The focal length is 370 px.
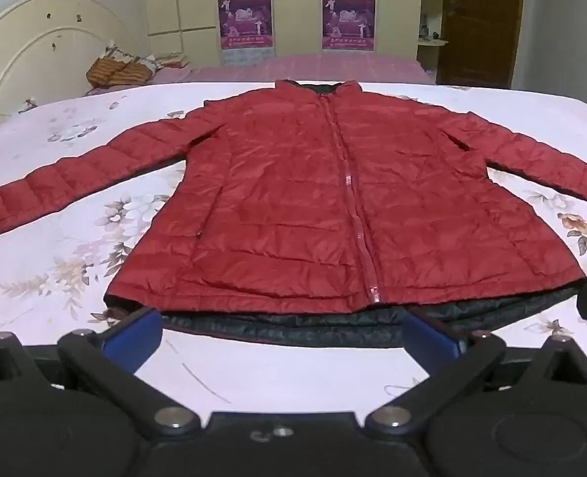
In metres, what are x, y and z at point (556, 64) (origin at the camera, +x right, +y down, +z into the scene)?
(2.240, -1.434, 2.295)

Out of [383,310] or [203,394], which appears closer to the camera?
[203,394]

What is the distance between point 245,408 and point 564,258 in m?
0.349

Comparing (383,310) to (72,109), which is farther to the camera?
(72,109)

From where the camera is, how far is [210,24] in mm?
2350

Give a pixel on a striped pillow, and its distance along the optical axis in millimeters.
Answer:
(120,69), 1761 millimeters

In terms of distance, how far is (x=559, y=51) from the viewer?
7.253ft

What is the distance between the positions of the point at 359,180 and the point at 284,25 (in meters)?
2.403

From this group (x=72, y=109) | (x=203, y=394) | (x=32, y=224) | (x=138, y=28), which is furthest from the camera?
(x=138, y=28)

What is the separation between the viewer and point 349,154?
52.1 centimetres

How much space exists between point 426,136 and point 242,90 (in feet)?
1.483

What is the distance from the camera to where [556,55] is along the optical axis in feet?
7.448

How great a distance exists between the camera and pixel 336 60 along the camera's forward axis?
2037mm

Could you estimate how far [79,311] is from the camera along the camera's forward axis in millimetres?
313

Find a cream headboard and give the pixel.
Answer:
(25,52)

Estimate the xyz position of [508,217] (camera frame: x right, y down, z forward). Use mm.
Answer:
(252, -22, 385)

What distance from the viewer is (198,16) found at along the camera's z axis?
2.300 meters

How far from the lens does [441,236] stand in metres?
0.371

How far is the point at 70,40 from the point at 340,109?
5.329ft

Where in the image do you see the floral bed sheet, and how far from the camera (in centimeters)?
[21,264], 35.8 centimeters

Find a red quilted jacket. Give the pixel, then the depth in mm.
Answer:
(317,205), 420 mm
